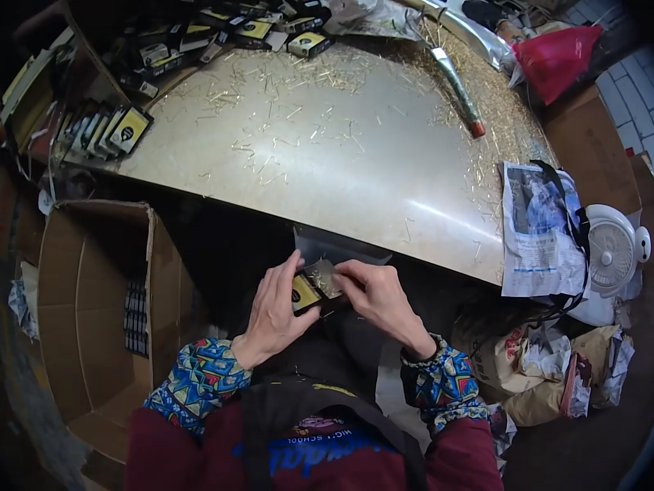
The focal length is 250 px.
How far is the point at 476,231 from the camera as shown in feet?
1.28

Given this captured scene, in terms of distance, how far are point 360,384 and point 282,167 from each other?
1.399ft

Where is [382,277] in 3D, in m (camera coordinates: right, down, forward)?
(0.066, 0.037, 0.289)

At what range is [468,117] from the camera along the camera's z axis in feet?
1.30

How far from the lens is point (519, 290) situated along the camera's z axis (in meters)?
0.37

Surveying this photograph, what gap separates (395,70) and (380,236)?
0.35 m

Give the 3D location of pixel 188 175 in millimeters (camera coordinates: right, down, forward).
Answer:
(-202, -104, 318)

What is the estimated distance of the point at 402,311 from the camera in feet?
0.95

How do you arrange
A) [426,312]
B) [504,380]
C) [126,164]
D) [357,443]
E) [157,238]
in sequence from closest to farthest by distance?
[357,443], [126,164], [157,238], [504,380], [426,312]

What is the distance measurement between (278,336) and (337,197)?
208 millimetres

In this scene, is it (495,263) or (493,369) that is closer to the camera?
(495,263)

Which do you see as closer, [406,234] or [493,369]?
[406,234]

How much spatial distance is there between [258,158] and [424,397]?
0.42 metres

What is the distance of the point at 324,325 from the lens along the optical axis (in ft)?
1.78

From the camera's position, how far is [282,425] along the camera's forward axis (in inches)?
8.27

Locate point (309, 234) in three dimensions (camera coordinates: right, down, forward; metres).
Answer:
(-0.026, -0.016, 0.367)

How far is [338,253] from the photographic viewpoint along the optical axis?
1.244 feet

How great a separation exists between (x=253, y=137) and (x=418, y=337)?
360mm

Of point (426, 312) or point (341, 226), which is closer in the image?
point (341, 226)

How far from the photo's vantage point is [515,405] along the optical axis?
0.67 meters

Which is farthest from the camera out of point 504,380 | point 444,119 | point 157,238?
point 504,380

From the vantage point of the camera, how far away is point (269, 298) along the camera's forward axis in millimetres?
321

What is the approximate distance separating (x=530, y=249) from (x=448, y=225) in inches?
8.16
